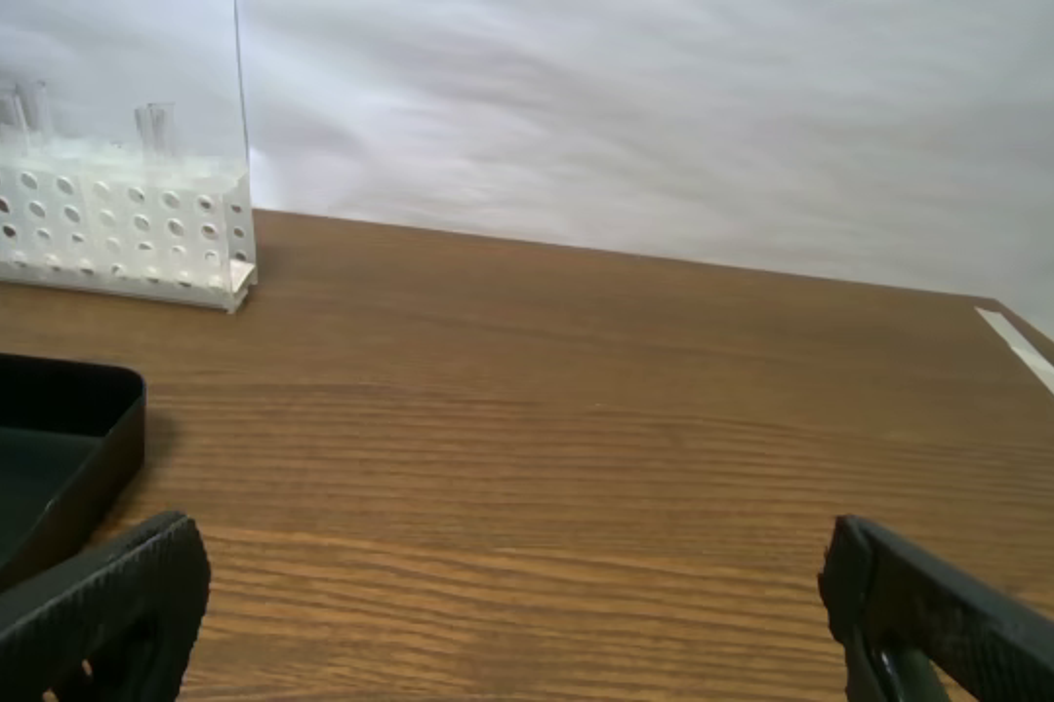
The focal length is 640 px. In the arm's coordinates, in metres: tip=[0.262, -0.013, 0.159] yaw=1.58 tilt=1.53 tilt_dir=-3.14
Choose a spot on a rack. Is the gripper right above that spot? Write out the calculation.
Rack: at (98, 217)
Spot straight below the gripper: below the image
Gap right in the image ≈ -0.267 m
Gap up in the image ≈ 0.331 m
Image right, in the arm's axes = (cos(yaw), sin(yaw)) = (cos(1.58), sin(1.58)) = (-0.009, 1.000)
Image up, in the arm's axes = (-sin(yaw), cos(yaw)) = (-1.000, -0.009)
Move = gap right × image right + gap up × image up = -0.267 × (-0.009, 1.000) + 0.331 × (-1.000, -0.009) = (-0.329, -0.270) m
Target = tip + move = (0.262, -0.013) + (-0.329, -0.270) = (-0.067, -0.283) m
Length of the move = √((-0.329)² + (-0.270)²) = 0.426 m
Lined up (within 0.02 m)? 0.426 ≥ 0.02, so no
